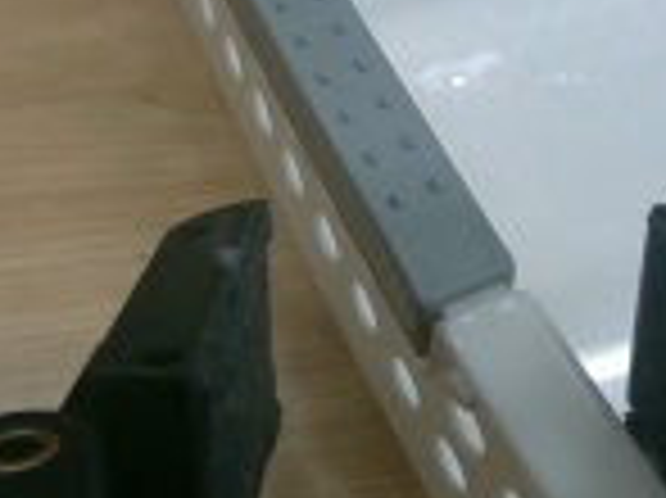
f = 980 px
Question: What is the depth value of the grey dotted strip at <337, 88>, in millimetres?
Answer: Approximately 108 millimetres.

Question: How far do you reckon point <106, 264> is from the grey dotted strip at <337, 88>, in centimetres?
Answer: I'd say 9.4 centimetres.

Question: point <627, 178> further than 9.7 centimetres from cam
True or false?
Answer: True

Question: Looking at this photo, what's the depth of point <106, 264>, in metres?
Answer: Maybe 0.188 metres.

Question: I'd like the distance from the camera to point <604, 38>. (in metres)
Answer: Looks like 0.230 metres.

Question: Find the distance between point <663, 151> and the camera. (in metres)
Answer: I'd estimate 0.214 metres.

